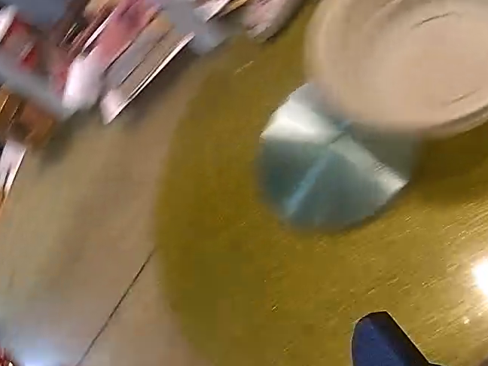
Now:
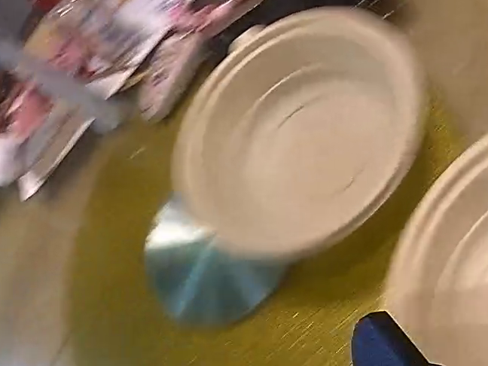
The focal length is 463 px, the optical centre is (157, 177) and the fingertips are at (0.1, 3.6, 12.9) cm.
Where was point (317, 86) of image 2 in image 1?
[439, 3]
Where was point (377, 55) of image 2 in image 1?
out of view
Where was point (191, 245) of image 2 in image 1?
[311, 144]
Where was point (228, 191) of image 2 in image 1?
[358, 85]
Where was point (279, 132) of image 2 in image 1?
[401, 43]
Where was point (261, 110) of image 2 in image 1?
[385, 19]
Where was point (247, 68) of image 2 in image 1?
out of view
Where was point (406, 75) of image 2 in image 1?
out of view
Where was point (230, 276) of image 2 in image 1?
[353, 175]
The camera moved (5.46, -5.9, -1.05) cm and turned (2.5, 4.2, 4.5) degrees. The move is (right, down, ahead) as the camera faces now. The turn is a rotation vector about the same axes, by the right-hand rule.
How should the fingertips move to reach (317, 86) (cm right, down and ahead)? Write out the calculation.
In image 1: (439, 3)
Lens distortion: too large to triangulate
Estimated depth ≈ 28.3 cm
Right of the camera ≈ 10.3 cm
Down from the camera ≈ -5.9 cm
From the fingertips = (right, down, depth) − fingertips = (10.3, -5.9, 28.3) − (0.1, 3.6, 12.9) = (10.2, -9.5, 15.4) cm
Between the fingers? no
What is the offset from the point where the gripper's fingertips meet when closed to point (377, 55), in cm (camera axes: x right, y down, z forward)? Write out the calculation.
In image 1: out of view, so can't triangulate
Estimated depth ≈ 21.5 cm
Right of the camera ≈ 11.4 cm
Down from the camera ≈ -6.3 cm
From the fingertips = (right, down, depth) − fingertips = (11.4, -6.3, 21.5) − (0.1, 3.6, 12.9) = (11.3, -9.9, 8.6) cm
Between the fingers? no
